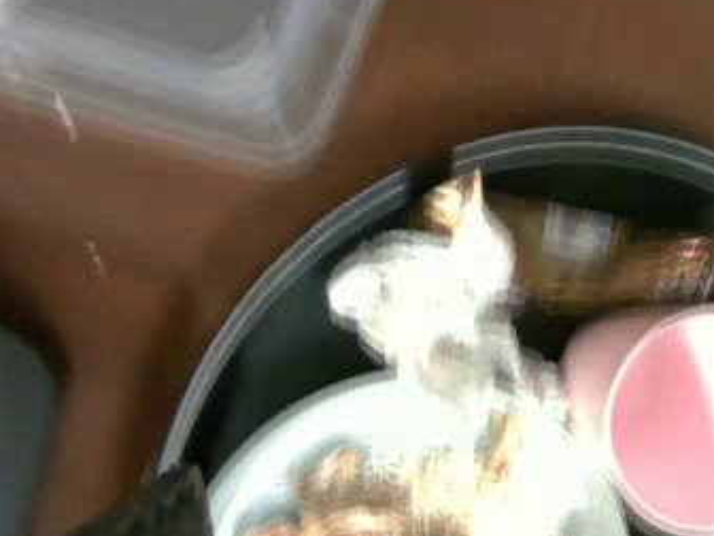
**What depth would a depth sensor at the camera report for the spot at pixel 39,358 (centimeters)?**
29.0 cm

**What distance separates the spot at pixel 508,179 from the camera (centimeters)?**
29.2 cm

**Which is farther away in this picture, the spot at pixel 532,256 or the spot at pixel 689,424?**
the spot at pixel 532,256

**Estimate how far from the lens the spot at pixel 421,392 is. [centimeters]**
28.9 cm

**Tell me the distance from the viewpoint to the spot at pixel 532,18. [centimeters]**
29.8 cm

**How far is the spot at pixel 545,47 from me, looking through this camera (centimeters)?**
29.8 cm

